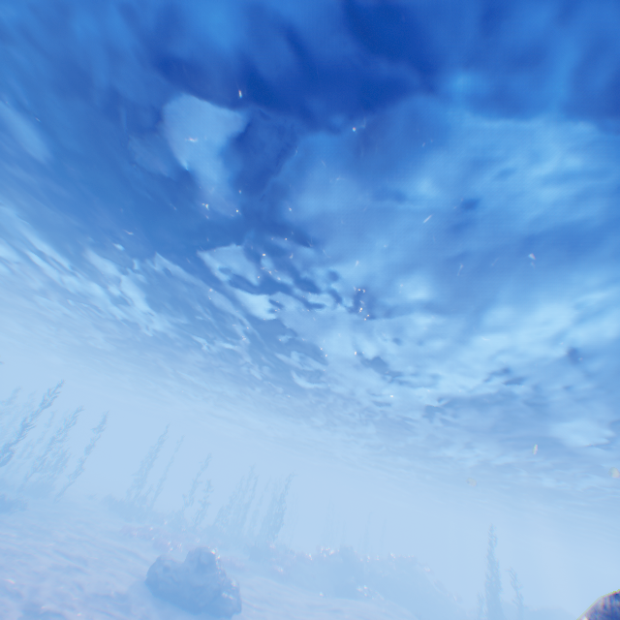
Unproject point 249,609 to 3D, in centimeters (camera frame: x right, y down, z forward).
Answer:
(-341, 1687, 1744)

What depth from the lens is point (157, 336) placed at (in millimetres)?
23047

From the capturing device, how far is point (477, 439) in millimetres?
21500

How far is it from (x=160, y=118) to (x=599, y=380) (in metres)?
17.4

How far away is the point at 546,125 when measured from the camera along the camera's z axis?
19.3ft

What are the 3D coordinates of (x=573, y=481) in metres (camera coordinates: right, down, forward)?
(19.67, 12.86, 23.19)

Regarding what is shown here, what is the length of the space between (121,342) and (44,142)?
20697mm

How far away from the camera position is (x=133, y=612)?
12898mm

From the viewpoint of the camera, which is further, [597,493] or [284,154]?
[597,493]

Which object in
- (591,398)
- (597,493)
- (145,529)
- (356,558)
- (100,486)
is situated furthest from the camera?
(100,486)

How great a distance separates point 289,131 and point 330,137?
102 cm

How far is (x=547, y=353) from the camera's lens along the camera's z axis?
1149 cm

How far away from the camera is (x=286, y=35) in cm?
589

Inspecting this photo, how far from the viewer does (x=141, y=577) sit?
54.9ft

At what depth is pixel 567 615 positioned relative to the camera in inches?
1155

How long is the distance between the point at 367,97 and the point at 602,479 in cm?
2829

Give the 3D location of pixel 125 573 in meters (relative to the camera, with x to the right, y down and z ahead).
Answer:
(-9.81, 14.04, 16.48)

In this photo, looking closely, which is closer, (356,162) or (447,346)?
(356,162)

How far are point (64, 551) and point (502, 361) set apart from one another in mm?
24014

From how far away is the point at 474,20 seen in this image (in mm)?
5023

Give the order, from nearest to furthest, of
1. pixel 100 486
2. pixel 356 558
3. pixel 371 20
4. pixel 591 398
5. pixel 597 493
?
pixel 371 20
pixel 591 398
pixel 597 493
pixel 356 558
pixel 100 486

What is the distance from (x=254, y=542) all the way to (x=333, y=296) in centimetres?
3540

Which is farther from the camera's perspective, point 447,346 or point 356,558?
point 356,558
